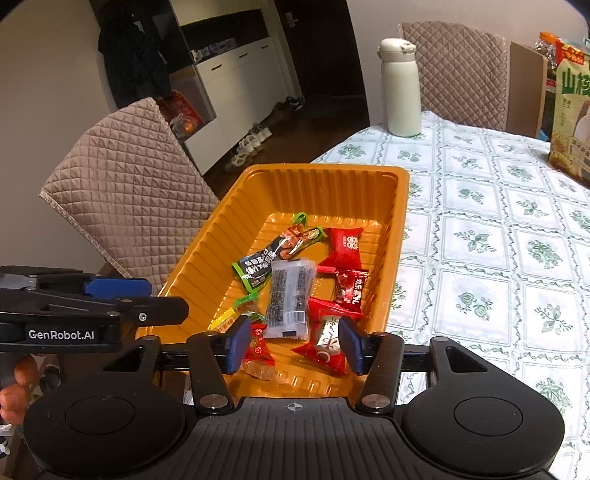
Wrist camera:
1. Give me the depth of the orange tray at 400,206. Give it in centimeters.
24.9 cm.
2. What depth would a depth sensor at the camera report for the spot at 271,105? Give it in centimeters.
250.1 cm.
3. Which lies at a shorter distance from the camera: the spot at 307,114 or the spot at 496,166?
The spot at 496,166.
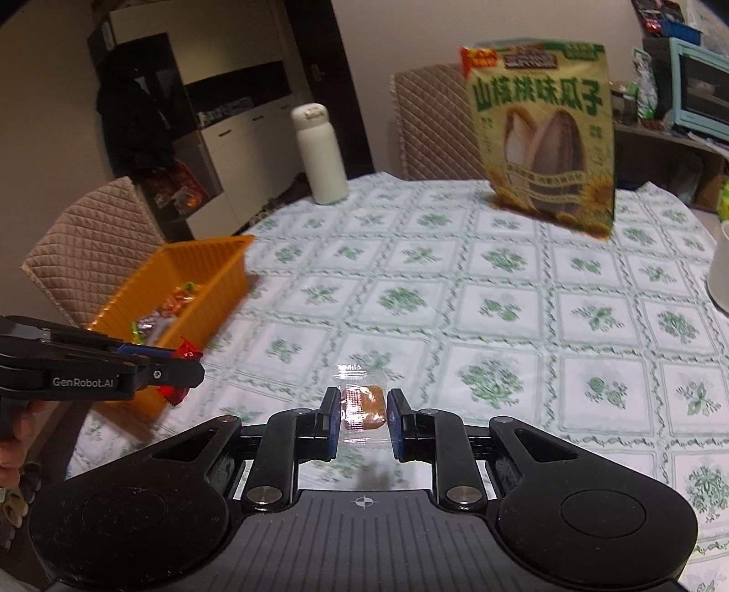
4. Give me the depth of the spot at 489,328. Give it in centimeters.
29.8 cm.
5. What depth would a depth sensor at the camera report for the spot at 517,68? Give it in centimeters.
29.2 cm.
6. Which lies at a shorter distance from the camera: the spot at 375,140 or the spot at 289,129?
The spot at 375,140.
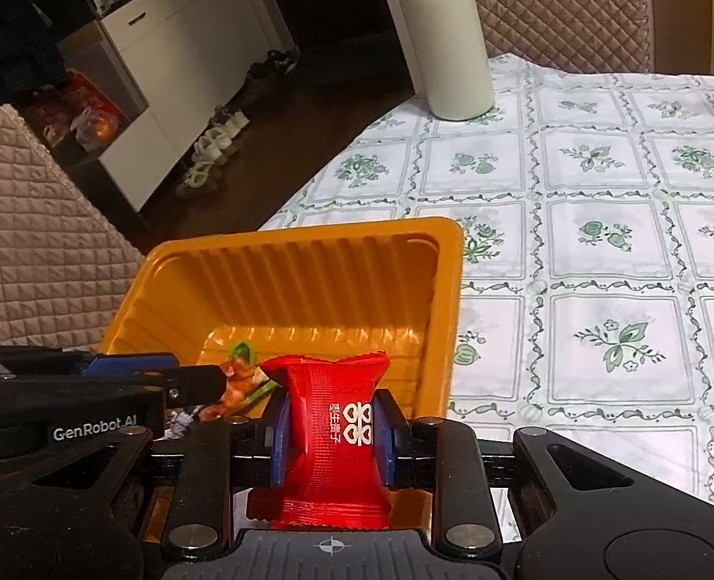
7. Give me the depth of the red candy packet at 333,425. Give it in centimeters.
12.5 cm.
8. What depth would a depth sensor at the camera report for the spot at 117,43? Give it in centimeters.
164.7 cm.
9. Which lies at a shorter distance from the camera: the spot at 334,409 or the spot at 656,378?
The spot at 334,409.
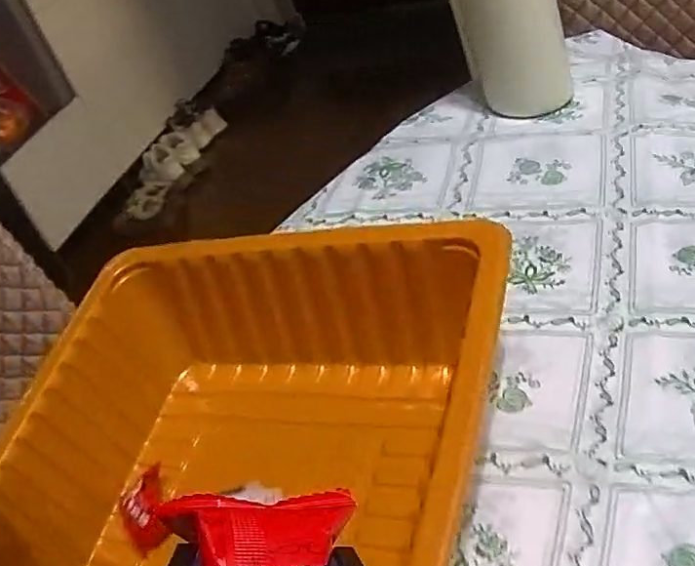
10. Give me the depth of the spot at 161,327. Give it in centimeters.
38.4 cm.
11. What depth would a depth sensor at the camera report for the spot at 249,361? Give it in centimeters.
38.2 cm.
12. Which lies at a shorter distance from the camera: the spot at 8,39 or the spot at 239,404?
The spot at 239,404.
